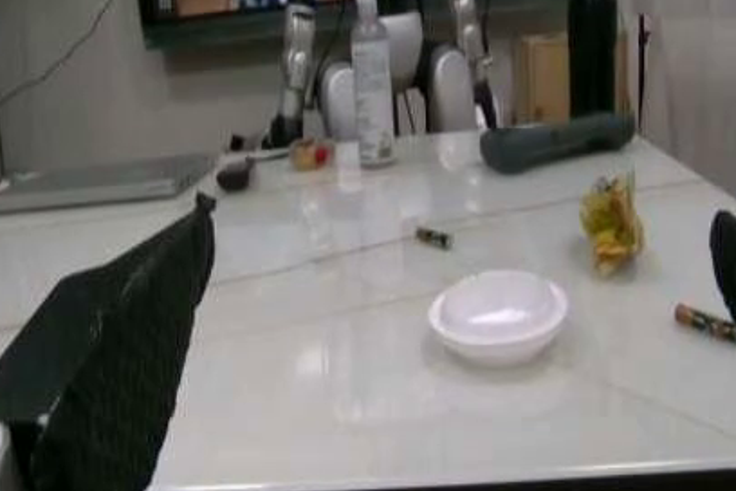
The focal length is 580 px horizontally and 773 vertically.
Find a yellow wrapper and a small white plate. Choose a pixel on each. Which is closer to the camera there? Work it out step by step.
Yellow wrapper: pixel (610, 224), depth ≈ 49.5 cm
Small white plate: pixel (496, 316), depth ≈ 41.2 cm
Comparison: 41.2 < 49.5
Closer to the camera: small white plate
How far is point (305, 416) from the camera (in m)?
0.36
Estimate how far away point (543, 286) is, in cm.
41.4
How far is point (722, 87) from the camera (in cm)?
163.4
